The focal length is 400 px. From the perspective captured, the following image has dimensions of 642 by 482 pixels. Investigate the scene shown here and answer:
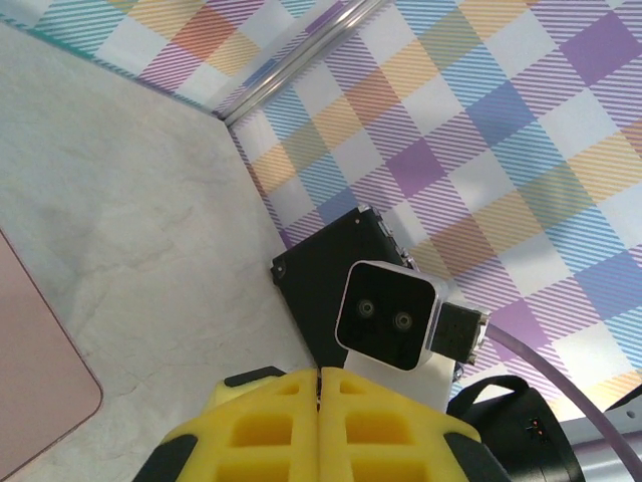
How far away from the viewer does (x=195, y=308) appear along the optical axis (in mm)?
497

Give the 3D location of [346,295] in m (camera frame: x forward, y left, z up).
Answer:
(0.186, -0.015, -0.025)

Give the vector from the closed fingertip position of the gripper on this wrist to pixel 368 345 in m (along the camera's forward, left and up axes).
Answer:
(0.085, -0.023, -0.011)

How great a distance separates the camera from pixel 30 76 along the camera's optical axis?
467 millimetres

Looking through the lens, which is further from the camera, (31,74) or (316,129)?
(316,129)

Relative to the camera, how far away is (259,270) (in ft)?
2.215

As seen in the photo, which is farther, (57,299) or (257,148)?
(257,148)

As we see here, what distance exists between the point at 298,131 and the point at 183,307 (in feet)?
1.712

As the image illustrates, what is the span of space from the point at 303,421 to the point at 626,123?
2.599 ft

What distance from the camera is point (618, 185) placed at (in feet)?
2.099

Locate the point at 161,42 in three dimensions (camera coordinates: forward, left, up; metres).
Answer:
(0.653, 0.258, 0.334)

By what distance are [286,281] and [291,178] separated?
0.296 m

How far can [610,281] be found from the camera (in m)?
0.649

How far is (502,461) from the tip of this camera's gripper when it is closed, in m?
0.165

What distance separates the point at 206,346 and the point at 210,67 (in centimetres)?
55.2

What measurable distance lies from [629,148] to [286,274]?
59.7cm

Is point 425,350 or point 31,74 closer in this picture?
point 425,350

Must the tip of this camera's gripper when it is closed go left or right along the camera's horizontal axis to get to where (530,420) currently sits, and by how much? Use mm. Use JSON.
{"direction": "right", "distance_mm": 116}

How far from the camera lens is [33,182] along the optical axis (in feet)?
1.304

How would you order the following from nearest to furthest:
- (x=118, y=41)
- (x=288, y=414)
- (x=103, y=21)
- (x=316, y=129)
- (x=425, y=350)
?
1. (x=288, y=414)
2. (x=425, y=350)
3. (x=103, y=21)
4. (x=118, y=41)
5. (x=316, y=129)

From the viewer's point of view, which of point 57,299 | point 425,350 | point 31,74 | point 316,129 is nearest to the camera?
point 425,350

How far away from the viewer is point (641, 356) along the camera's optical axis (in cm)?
63.6

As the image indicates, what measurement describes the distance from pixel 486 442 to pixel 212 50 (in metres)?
0.749

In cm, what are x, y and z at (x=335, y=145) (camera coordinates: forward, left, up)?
(83.6, -4.3, 20.6)

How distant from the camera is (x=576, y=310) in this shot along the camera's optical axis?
2.198 ft

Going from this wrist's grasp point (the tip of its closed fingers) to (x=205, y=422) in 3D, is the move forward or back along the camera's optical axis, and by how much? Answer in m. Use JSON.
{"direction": "back", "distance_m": 0.026}

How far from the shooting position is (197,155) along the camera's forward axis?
27.69 inches
